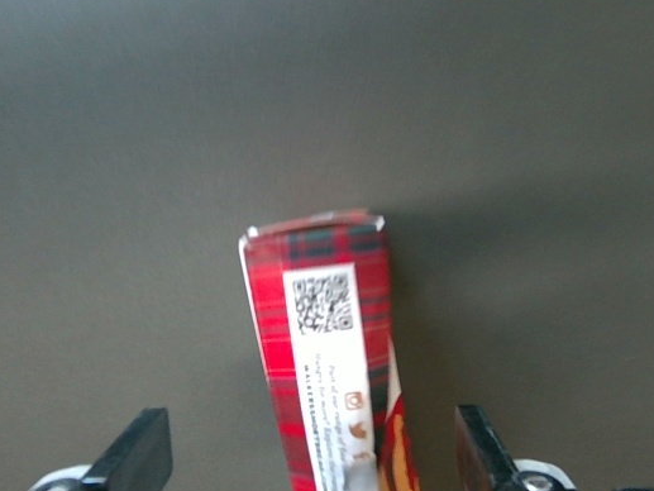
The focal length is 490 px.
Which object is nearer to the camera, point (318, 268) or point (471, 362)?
point (318, 268)

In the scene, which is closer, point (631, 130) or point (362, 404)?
point (362, 404)

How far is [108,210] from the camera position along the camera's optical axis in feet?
0.805

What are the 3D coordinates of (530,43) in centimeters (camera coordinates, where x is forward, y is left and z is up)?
(22.8, -9.6, 9.5)

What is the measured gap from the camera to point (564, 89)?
0.229m

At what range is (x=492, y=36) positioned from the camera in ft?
0.751

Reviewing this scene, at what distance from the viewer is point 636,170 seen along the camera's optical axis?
229 millimetres

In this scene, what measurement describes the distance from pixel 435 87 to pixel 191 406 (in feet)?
0.652

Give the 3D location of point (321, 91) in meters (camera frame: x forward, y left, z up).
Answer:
(0.235, 0.002, 0.073)

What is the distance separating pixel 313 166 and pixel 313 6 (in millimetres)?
75

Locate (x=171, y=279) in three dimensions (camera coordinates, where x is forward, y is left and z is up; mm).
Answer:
(246, 77, -17)

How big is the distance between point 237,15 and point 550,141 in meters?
0.161

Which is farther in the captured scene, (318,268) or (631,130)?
(631,130)

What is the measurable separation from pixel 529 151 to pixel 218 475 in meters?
0.225

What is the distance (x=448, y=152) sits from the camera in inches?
9.21

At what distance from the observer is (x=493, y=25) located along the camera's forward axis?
229mm

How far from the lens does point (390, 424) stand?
0.149 metres

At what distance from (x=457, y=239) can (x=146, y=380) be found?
171 mm

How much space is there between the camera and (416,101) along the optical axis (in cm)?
23.3

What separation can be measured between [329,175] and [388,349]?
0.115 meters

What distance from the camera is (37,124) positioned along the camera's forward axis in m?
0.244
